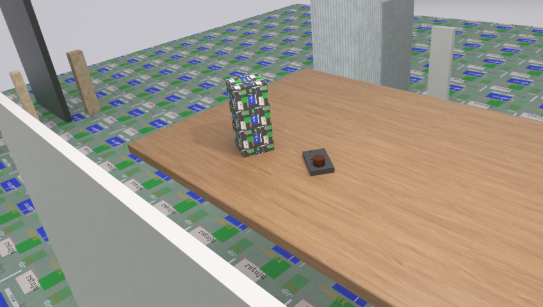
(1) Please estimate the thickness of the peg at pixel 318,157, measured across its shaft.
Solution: 1.1 inches
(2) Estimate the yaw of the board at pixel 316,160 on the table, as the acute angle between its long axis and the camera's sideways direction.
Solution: 82 deg
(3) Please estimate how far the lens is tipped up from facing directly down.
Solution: 61 deg
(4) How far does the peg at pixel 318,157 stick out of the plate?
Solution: 0.7 inches
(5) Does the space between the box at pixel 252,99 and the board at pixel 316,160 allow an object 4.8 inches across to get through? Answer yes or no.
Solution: no
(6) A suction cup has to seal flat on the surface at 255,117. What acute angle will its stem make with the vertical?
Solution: 90 deg
